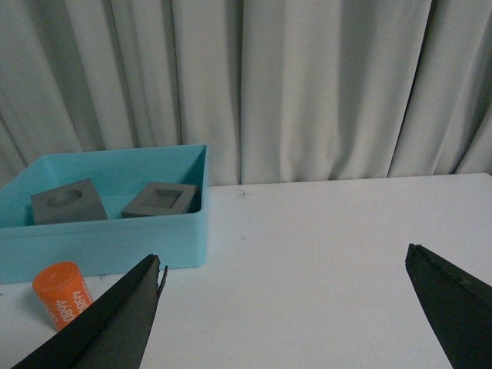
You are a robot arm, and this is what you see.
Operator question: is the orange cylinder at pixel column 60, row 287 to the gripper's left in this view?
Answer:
Yes
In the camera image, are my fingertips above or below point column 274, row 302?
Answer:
The fingertips appear above point column 274, row 302 in the camera image.
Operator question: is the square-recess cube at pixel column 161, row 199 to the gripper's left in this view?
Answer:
Yes
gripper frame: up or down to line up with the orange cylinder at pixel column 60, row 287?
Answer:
It's down.
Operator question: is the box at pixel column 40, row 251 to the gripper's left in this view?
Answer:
Yes
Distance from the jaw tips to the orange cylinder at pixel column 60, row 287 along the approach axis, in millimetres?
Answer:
151 millimetres along the approach axis.
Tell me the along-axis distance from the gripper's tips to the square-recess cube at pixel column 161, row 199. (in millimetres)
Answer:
The square-recess cube at pixel column 161, row 199 is 336 millimetres ahead.
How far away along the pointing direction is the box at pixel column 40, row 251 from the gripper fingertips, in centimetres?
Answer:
About 23.2 centimetres along the axis.
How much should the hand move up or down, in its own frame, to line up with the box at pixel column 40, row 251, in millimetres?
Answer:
Move the gripper 207 millimetres down.
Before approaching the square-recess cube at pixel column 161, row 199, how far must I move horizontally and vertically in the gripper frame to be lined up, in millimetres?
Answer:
Move 144 millimetres left and 189 millimetres down.
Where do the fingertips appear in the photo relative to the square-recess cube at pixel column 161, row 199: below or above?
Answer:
In the photo, the fingertips are below the square-recess cube at pixel column 161, row 199.
